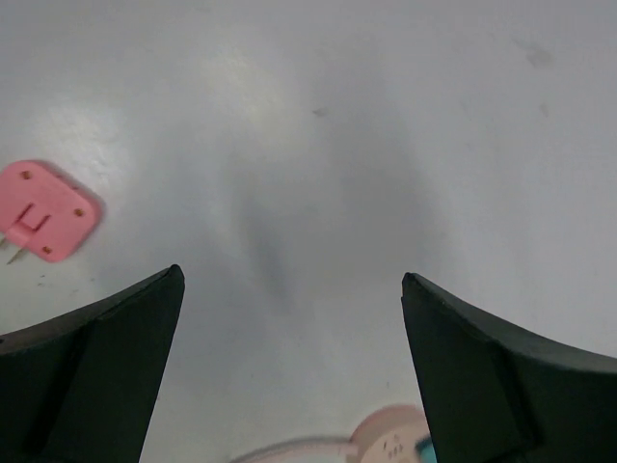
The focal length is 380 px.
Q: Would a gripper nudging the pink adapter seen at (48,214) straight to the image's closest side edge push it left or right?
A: Left.
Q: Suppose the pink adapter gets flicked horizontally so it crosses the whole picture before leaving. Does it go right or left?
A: Right.
